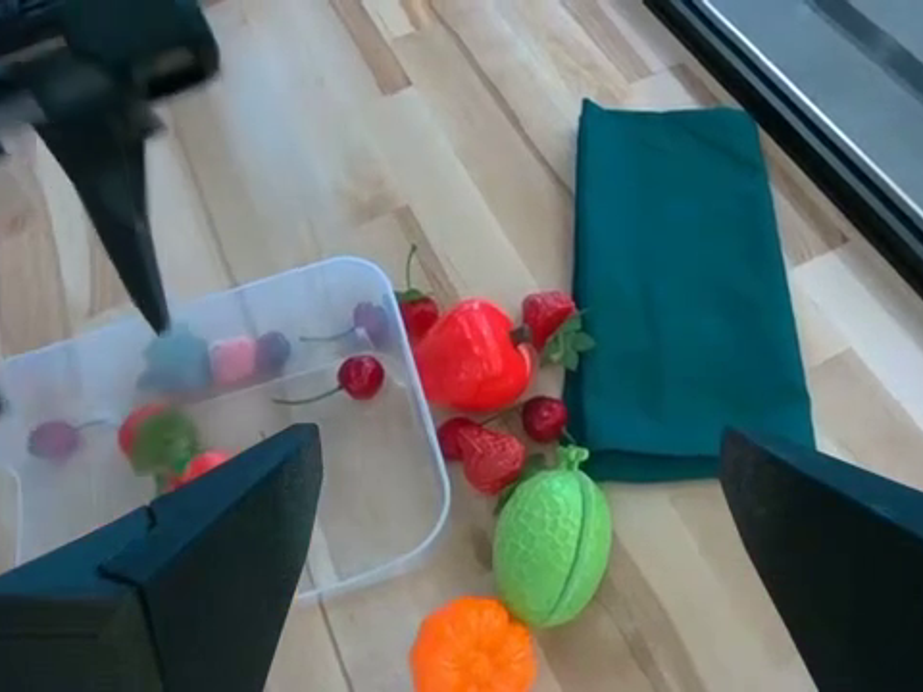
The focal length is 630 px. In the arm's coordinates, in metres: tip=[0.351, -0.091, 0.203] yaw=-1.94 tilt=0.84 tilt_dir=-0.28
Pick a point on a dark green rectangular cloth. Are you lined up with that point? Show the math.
Dark green rectangular cloth: at (689, 373)
Spot straight below the gripper: (548, 577)
Gap right in the picture ≈ 0.078 m
Gap up in the picture ≈ 0.104 m
Picture right, in the arm's axes = (cos(yaw), sin(yaw)) = (cos(-1.94), sin(-1.94)) = (-0.361, -0.933)
Picture up, in the arm's axes = (-sin(yaw), cos(yaw)) = (0.933, -0.361)
Move = gap right × picture right + gap up × picture up = 0.078 × (-0.361, -0.933) + 0.104 × (0.933, -0.361) = (0.069, -0.110) m
Target = tip + move = (0.351, -0.091) + (0.069, -0.110) = (0.420, -0.201) m
Distance to move = √(0.069² + (-0.110)²) = 0.130 m
Lined up (within 0.02 m)? 0.130 ≥ 0.02, so no
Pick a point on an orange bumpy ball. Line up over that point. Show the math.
Orange bumpy ball: at (472, 654)
Spot straight below the gripper: (548, 577)
Gap right in the picture ≈ -0.033 m
Gap up in the picture ≈ -0.029 m
Picture right, in the arm's axes = (cos(yaw), sin(yaw)) = (cos(-1.94), sin(-1.94)) = (-0.361, -0.933)
Picture up, in the arm's axes = (-sin(yaw), cos(yaw)) = (0.933, -0.361)
Move = gap right × picture right + gap up × picture up = -0.033 × (-0.361, -0.933) + (-0.029) × (0.933, -0.361) = (-0.015, 0.041) m
Target = tip + move = (0.351, -0.091) + (-0.015, 0.041) = (0.336, -0.050) m
Distance to move = √((-0.015)² + 0.041²) = 0.044 m
Lined up already (within 0.02 m)? 0.044 ≥ 0.02, so no
